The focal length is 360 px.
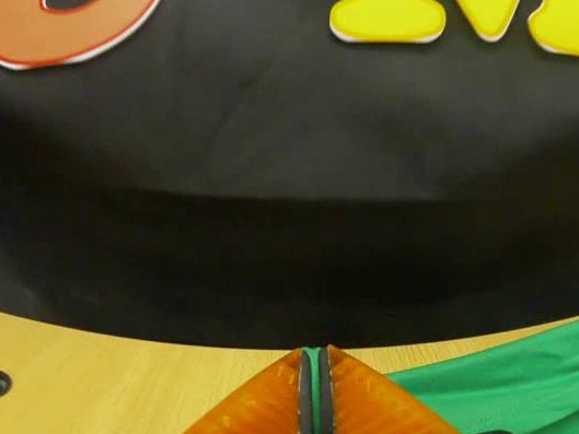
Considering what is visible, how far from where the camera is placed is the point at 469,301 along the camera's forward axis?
1.369ft

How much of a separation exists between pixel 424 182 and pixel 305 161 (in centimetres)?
13.1

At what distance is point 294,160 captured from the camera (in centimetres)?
35.1

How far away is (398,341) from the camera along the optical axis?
0.427 metres

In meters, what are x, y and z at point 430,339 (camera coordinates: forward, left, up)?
(0.429, -0.188, -0.198)

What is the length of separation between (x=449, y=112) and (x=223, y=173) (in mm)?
251

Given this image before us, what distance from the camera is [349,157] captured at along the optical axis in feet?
1.152

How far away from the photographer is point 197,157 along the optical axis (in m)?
0.350

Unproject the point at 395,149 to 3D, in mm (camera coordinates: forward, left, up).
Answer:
(347, -111, 79)

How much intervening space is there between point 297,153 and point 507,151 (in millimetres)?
242

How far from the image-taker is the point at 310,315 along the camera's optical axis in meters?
0.418

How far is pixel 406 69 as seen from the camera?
1.028 ft

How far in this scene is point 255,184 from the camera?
1.177 feet

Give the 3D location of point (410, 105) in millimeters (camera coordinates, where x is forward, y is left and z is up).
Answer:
(329, -126, 129)

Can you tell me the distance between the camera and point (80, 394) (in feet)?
0.797
